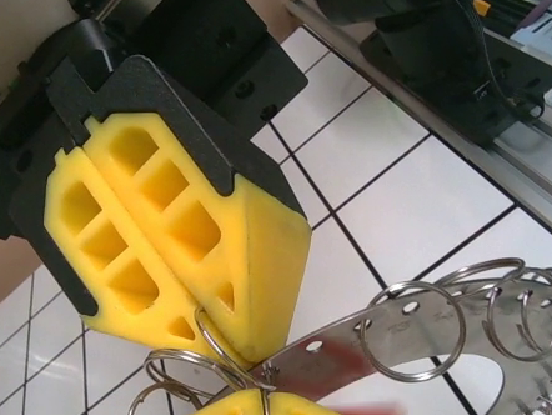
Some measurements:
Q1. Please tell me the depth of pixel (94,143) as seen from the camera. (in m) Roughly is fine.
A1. 0.11 m.

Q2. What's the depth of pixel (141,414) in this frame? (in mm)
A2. 408 mm.

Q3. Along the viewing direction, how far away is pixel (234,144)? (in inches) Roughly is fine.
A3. 5 in.

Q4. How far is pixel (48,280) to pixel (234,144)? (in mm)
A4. 620 mm.

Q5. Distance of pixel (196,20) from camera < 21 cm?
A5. Yes.

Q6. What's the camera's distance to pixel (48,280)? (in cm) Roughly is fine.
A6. 65 cm.

